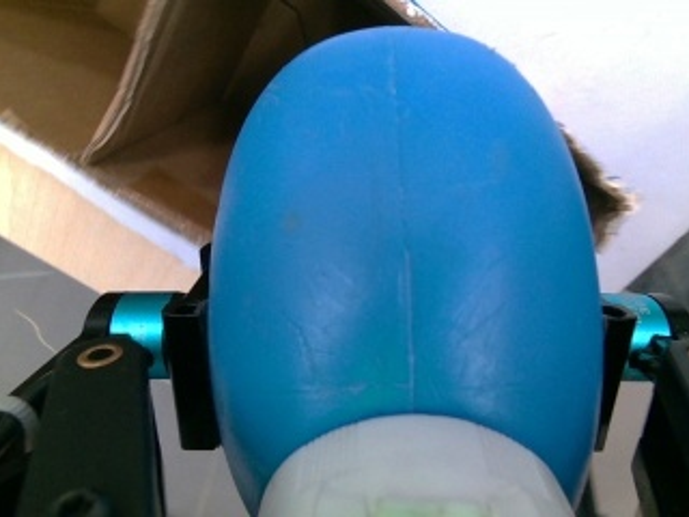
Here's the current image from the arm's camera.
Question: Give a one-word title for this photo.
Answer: Gripping

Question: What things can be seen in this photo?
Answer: A large rounded plastic object with a pale end, a cardboard box, and the black arms of a gripper are in view.

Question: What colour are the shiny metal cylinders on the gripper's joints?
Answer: The shiny metal cylinders are turquoise.

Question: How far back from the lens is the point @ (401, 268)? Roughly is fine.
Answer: 7 centimetres

